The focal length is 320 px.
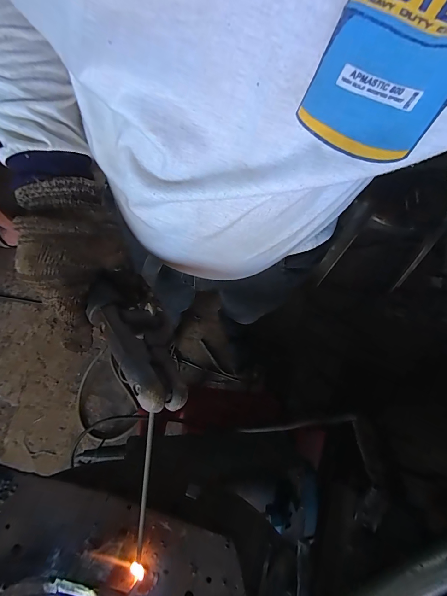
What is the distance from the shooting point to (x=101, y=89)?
0.220m

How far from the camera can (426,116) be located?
6.66 inches

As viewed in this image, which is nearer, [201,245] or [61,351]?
[201,245]

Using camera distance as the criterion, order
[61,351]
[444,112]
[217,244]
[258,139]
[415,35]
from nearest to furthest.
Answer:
[415,35], [444,112], [258,139], [217,244], [61,351]

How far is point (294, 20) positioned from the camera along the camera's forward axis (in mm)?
151

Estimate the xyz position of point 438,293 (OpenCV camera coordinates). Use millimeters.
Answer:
(802, -18, 1196)

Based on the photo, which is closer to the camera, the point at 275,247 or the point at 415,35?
the point at 415,35

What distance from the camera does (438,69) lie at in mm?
154

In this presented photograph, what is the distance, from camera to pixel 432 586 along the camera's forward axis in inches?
8.67

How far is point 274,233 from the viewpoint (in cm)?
28.0

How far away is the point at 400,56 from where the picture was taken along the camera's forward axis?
0.151 m

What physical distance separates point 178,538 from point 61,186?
1.129 ft

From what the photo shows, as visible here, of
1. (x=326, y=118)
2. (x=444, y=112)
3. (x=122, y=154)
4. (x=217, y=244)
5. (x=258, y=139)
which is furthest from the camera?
(x=217, y=244)

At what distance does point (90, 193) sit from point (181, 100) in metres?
0.146

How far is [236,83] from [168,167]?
0.074 metres

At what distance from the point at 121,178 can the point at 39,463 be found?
1191 millimetres

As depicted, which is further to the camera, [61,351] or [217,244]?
[61,351]

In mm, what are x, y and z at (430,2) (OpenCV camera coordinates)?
(85, -121, 131)

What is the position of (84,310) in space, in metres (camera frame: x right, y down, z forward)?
(-0.128, 0.012, 0.294)

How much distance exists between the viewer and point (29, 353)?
122.8 cm

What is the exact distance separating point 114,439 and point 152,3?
3.914 ft

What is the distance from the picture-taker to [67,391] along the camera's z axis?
1.179m

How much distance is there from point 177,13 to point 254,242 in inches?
6.44
